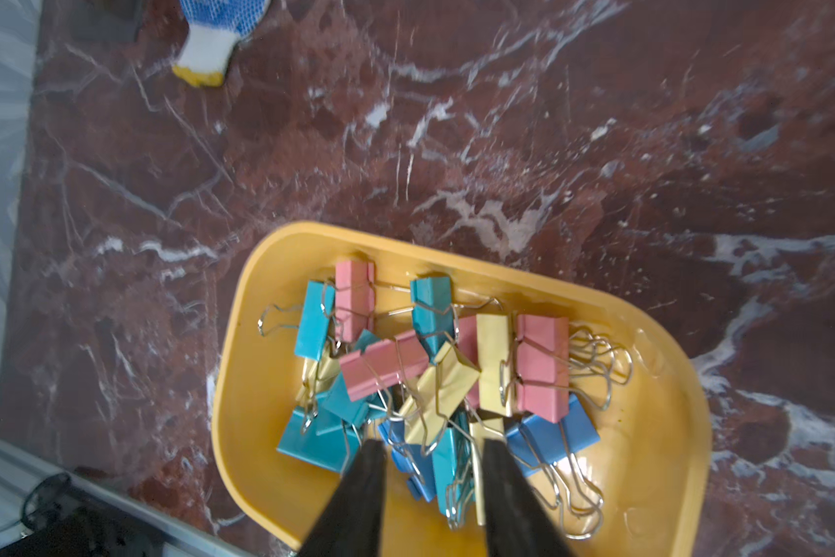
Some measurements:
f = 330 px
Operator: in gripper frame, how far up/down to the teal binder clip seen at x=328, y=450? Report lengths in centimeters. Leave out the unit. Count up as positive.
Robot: -11.2
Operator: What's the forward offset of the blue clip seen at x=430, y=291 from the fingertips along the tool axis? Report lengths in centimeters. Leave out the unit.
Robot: 11.7
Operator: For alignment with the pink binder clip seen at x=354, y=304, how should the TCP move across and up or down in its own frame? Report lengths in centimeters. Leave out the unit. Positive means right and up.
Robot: [-5.3, -3.6]
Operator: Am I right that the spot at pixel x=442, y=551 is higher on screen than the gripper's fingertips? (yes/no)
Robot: No
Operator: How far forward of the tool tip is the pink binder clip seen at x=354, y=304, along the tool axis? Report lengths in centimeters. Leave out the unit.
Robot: 12.5
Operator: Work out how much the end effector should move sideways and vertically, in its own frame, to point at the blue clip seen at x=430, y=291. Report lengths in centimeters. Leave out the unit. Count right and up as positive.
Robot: [-0.2, -2.1]
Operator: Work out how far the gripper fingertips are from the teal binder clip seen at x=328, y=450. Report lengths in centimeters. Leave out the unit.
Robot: 15.3
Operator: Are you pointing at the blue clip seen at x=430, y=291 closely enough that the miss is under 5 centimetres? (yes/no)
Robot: Yes
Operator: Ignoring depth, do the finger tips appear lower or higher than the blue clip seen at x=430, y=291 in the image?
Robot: Lower
